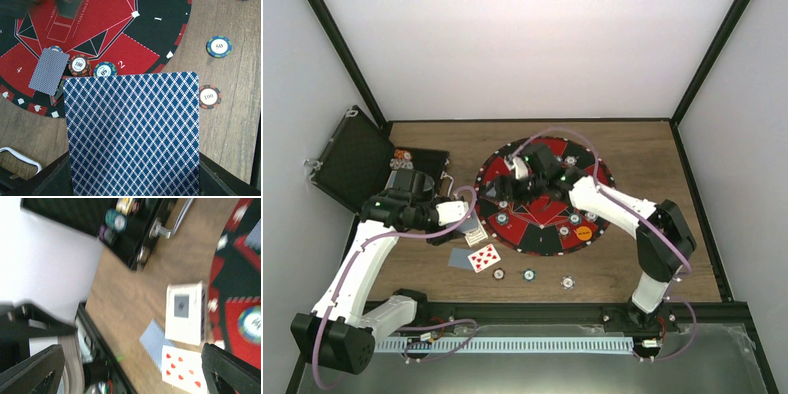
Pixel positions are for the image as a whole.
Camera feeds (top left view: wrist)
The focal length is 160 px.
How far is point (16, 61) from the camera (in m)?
0.34
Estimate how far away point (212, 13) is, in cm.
28.6
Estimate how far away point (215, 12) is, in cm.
28.6
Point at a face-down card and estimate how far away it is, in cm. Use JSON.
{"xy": [49, 70], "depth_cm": 30.6}
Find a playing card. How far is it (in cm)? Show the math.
Pixel: (132, 134)
Edges: (68, 140), (198, 133)
Apparent size = √((198 − 68)² + (140 − 133)²) = 130 px
Actual size ≈ 6.0 cm
Depth = focal length × actual size / apparent size = 160 × 6.0 / 130 = 7.4 cm
